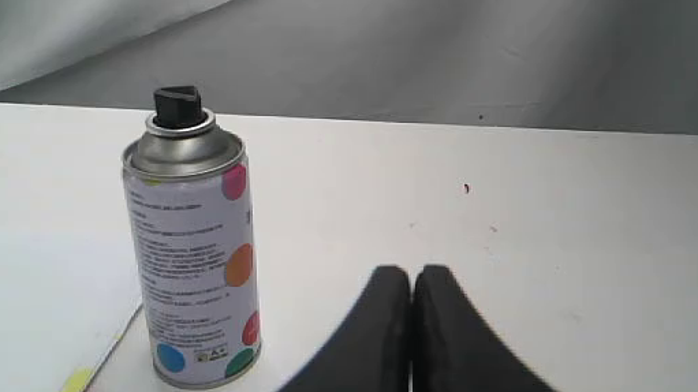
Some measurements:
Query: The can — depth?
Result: about 334 mm
